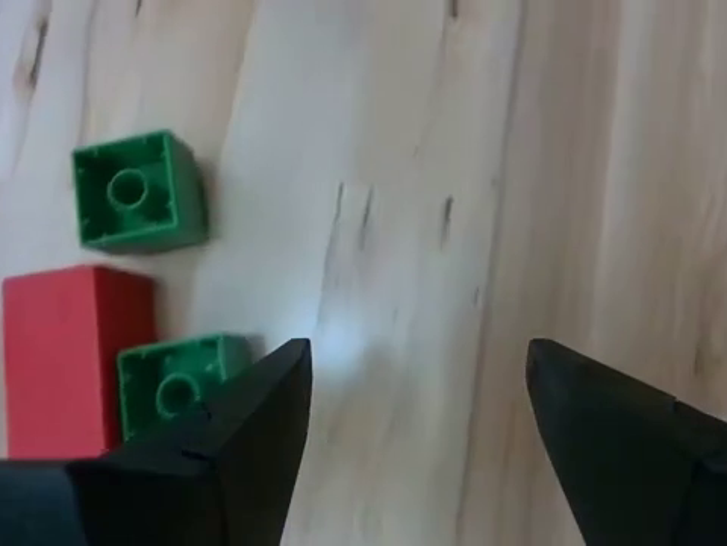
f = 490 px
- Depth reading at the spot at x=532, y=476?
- 14.9 cm
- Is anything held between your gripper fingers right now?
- No, there is nothing between the gripper fingers.
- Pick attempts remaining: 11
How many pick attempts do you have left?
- 11 pick attempts
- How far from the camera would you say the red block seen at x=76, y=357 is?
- 13.8 cm
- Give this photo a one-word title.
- Blocks
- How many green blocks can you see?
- You can see two green blocks.
